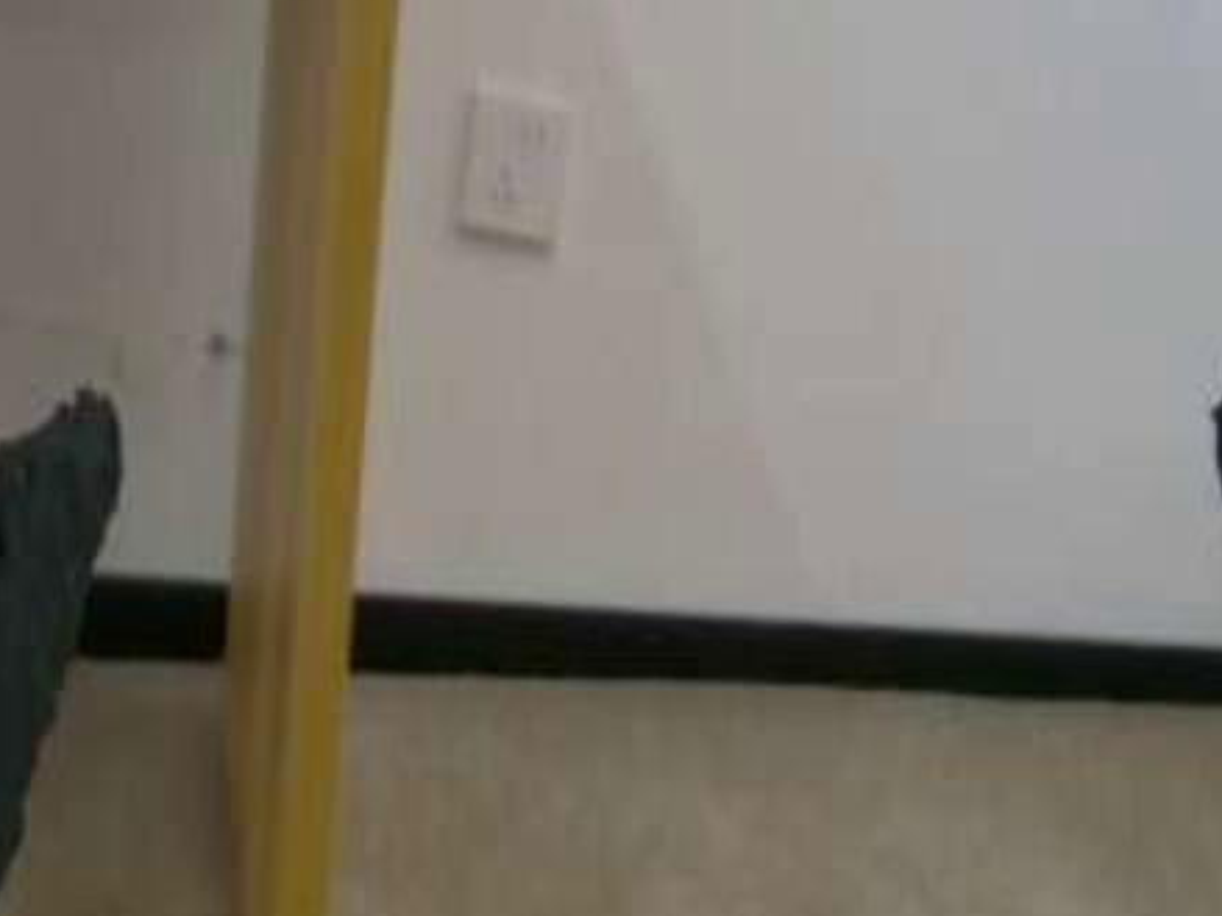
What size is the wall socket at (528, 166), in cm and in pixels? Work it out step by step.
True span ≈ 8.8 cm
Edge pixels: (465, 159), (570, 171)
Span in pixels = √((570 − 465)² + (171 − 159)²) = 106 px
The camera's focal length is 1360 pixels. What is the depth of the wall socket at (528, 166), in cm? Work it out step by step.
Depth = focal length × true span ÷ span in pixels = 1360 × 8.8 ÷ 106 = 112.9 cm
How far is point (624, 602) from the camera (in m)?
1.208
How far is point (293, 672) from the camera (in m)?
0.657
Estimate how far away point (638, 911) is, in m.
0.888
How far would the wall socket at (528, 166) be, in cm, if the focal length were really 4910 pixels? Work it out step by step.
Depth = focal length × true span ÷ span in pixels = 4910 × 8.8 ÷ 106 = 407.6 cm
